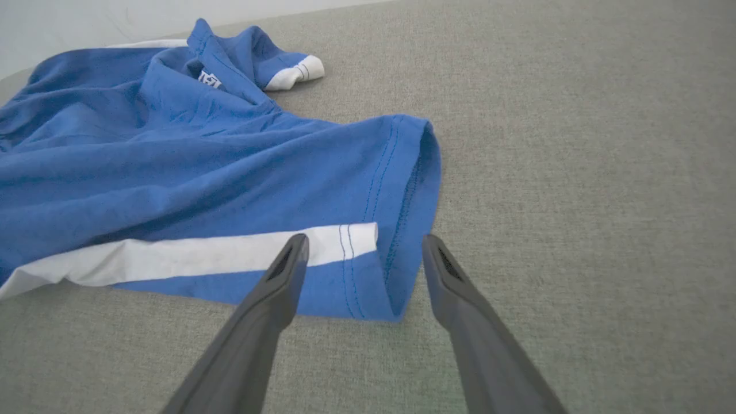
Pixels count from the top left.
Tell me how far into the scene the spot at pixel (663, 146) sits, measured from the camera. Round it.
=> Approximately 15 cm.
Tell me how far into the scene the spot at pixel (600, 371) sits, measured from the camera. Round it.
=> Approximately 11 cm.
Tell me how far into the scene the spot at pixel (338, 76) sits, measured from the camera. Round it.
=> Approximately 22 cm.
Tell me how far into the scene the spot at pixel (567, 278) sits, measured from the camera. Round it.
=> Approximately 13 cm.
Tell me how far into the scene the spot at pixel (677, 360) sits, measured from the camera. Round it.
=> Approximately 11 cm.
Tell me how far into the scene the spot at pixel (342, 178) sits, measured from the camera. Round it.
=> Approximately 16 cm.
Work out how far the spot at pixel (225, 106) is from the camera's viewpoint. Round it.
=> Its depth is about 20 cm.
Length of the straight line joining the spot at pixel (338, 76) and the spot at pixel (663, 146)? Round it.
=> roughly 21 cm
